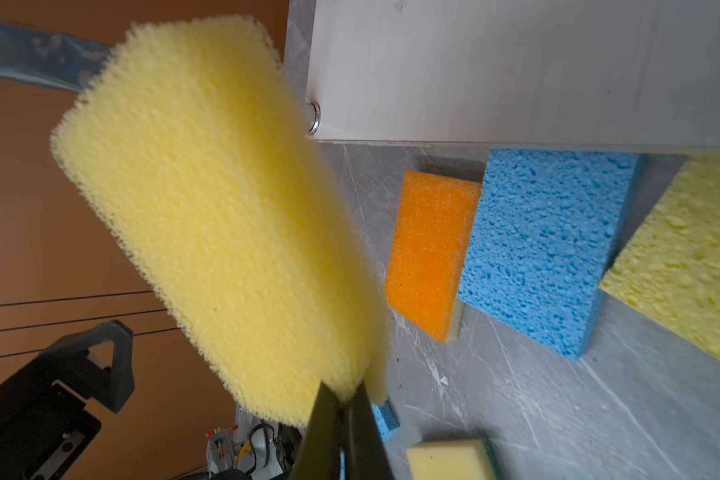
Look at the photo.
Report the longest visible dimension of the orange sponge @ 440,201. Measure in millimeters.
That's around 113 millimeters.
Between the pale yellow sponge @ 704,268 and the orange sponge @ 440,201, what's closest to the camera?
The closer one is the pale yellow sponge.
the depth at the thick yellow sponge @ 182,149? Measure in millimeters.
63 millimeters, roughly.
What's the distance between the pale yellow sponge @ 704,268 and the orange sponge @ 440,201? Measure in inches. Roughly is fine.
5 inches or so.
